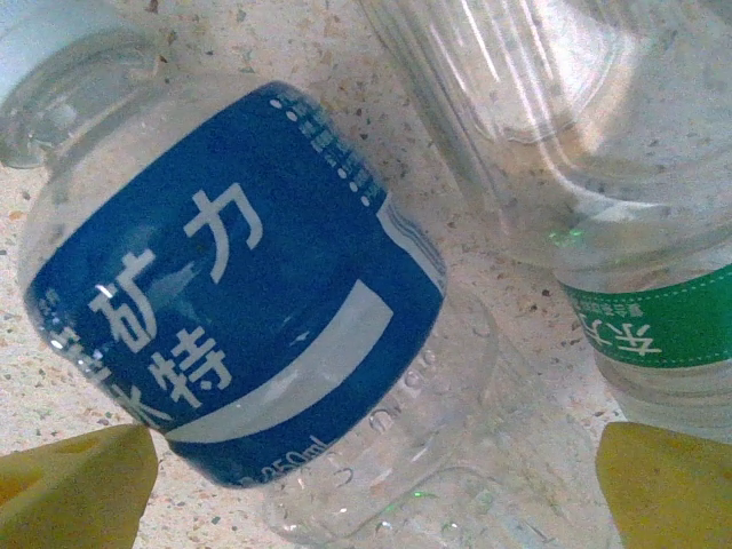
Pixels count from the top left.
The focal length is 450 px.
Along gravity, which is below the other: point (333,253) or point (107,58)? point (107,58)
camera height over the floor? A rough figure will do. roughly 5 inches
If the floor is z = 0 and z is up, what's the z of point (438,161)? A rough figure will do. roughly 0 inches
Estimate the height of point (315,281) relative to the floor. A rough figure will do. roughly 2 inches
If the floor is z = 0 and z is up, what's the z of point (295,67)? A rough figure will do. roughly 0 inches
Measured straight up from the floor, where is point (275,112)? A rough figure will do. roughly 2 inches
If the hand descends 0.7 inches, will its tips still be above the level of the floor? yes
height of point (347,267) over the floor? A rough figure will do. roughly 2 inches
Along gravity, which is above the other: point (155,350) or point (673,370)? point (155,350)
